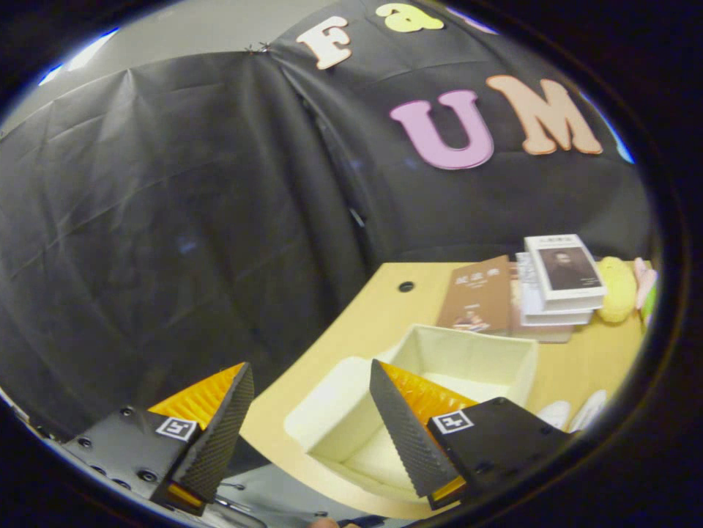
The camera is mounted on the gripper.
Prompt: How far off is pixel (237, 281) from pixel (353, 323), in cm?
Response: Approx. 36.6 centimeters.

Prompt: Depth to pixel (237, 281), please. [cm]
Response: Approx. 64.7 centimeters.

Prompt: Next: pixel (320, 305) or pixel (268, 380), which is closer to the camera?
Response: Pixel (268, 380).

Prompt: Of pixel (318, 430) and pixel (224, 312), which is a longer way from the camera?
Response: Pixel (224, 312).

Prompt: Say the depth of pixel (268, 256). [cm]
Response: Approx. 73.1 centimeters.

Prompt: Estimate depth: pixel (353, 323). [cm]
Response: Approx. 66.7 centimeters.

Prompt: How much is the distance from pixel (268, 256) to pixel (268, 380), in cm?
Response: Approx. 47.5 centimeters.

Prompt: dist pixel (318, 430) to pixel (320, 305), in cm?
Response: Approx. 55.2 centimeters.

